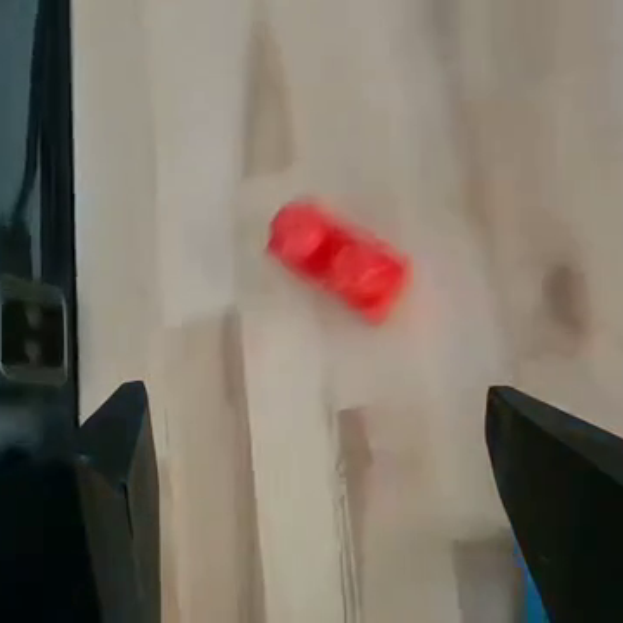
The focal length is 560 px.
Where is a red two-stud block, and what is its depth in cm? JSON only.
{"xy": [329, 251], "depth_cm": 24.9}
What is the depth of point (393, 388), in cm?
26.3
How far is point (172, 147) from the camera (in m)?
0.314
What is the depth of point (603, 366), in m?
0.247
